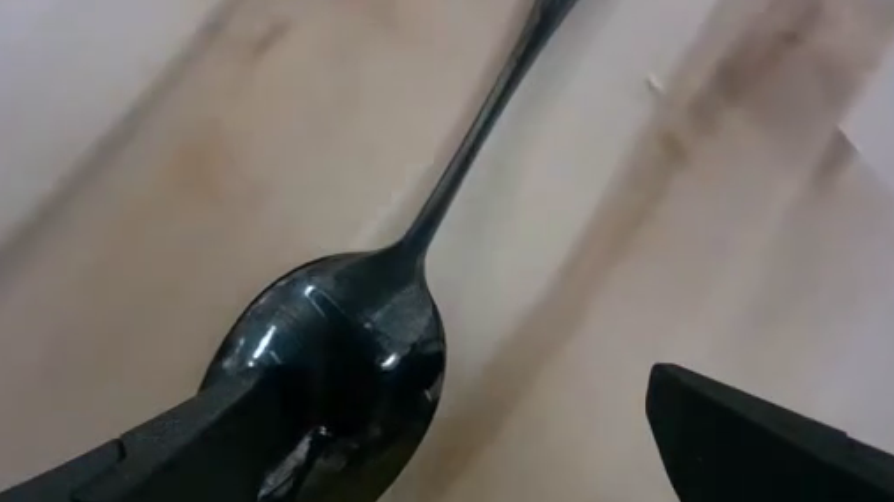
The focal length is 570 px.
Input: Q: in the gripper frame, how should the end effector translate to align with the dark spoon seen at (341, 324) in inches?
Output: 0.9 inches left, then 0.4 inches up
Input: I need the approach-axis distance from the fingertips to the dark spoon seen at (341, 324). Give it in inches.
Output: ~0.3 inches
